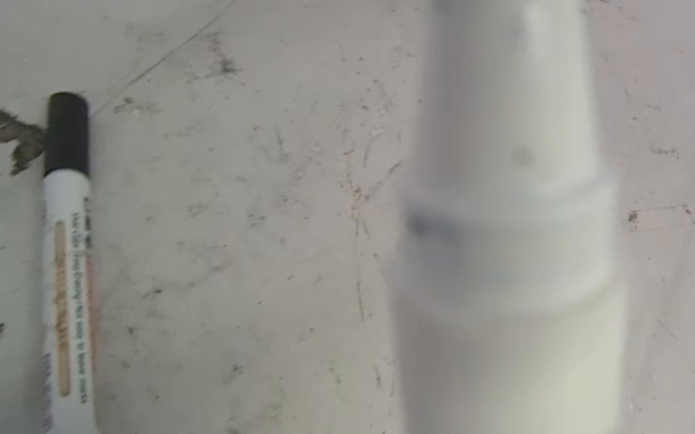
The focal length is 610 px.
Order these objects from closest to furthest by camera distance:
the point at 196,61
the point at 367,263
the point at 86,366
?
the point at 86,366
the point at 367,263
the point at 196,61

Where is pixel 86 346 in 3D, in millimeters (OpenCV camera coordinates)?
(-79, 40, 228)

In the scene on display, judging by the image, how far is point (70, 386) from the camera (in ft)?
0.72

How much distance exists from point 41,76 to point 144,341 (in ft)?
0.38

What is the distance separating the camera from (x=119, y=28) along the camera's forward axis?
0.31 meters

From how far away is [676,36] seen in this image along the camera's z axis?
1.323 feet

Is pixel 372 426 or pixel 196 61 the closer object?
pixel 372 426

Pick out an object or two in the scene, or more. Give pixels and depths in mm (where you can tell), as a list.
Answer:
- white uncapped pen (515,271)
- black-capped pen (68,291): 235 mm

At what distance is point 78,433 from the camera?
21.3cm

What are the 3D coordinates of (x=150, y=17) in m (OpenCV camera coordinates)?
(-0.082, -0.084, 0.318)

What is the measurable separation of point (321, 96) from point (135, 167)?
0.282 ft

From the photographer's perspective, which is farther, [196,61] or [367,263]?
[196,61]

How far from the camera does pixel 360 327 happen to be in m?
0.26

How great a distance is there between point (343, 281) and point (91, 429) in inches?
3.81

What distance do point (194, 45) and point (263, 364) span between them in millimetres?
148

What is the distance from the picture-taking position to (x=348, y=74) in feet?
1.06

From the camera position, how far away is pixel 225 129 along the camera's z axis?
29.4 centimetres

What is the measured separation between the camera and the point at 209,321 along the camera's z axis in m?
0.25
